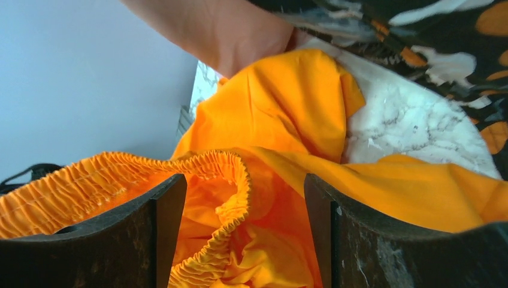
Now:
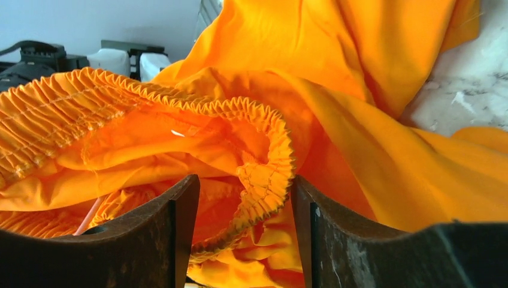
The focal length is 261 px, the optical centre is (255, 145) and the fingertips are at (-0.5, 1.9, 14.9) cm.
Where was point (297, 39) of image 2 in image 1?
[252, 126]
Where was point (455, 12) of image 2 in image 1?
[344, 90]
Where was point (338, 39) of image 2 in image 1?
[278, 117]
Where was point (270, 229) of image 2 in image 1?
[249, 251]
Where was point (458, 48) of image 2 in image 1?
[358, 112]
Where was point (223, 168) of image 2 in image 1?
[206, 222]
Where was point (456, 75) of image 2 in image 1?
[363, 129]
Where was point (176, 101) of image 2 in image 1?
[166, 162]
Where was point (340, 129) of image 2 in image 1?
[292, 173]
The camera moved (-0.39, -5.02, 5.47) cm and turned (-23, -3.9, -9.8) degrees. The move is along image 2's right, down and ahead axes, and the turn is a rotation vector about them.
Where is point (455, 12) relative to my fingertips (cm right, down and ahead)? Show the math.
Match in image 1: (344, 90)
Lens distortion: small
Without the rotation = (344, 90) rotated by (23, 3.9, 9.8) degrees = (403, -17)
Shift in x = 403 - 455 = -52 px
Pixels from centre = 403 - 255 = 148 px
Depth = (focal length * move right - pixels from centre * move ahead) / shift = (261 * (-0.39) - 148 * 5.47) / (-52) = (-101.79 - 809.56) / (-52) = -911.35 / (-52) = 17.5 cm
Right of the camera ≈ 13.6 cm
Down from the camera ≈ -9.0 cm
Offset = (right, down, depth) - fingertips = (13.6, -9.0, 17.5) - (-0.5, 1.9, 14.9) = (14.1, -10.9, 2.6) cm
Between the fingers? no
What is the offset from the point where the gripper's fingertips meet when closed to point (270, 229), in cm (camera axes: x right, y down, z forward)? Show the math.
Match in image 1: (249, 251)
Lens distortion: small
Without the rotation = (249, 251) rotated by (23, 3.9, 9.8) degrees = (259, 140)
Shift in y = 140 - 229 = -89 px
Pixels from centre = 140 - 145 = -5 px
Depth = (focal length * move down - pixels from centre * move ahead) / shift = (261 * (-5.02) - (-5) * 5.47) / (-89) = (-1310.22 - (-27.35)) / (-89) = -1282.87 / (-89) = 14.4 cm
Right of the camera = (x - centre x) * depth / focal length = (270 - 255) * 14.4 / 261 = 0.8 cm
Down from the camera = (y - centre y) * depth / focal length = (229 - 145) * 14.4 / 261 = 4.6 cm
Offset = (right, down, depth) - fingertips = (0.8, 4.6, 14.4) - (-0.5, 1.9, 14.9) = (1.3, 2.7, -0.5) cm
Between the fingers? maybe
